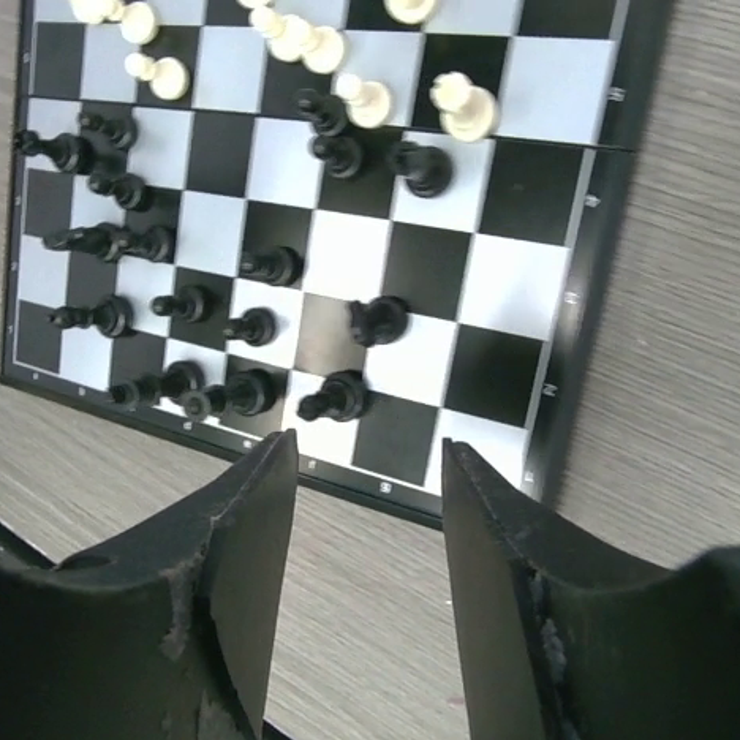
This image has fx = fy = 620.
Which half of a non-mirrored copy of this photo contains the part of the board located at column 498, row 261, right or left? right
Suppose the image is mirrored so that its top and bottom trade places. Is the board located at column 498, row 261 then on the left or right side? right
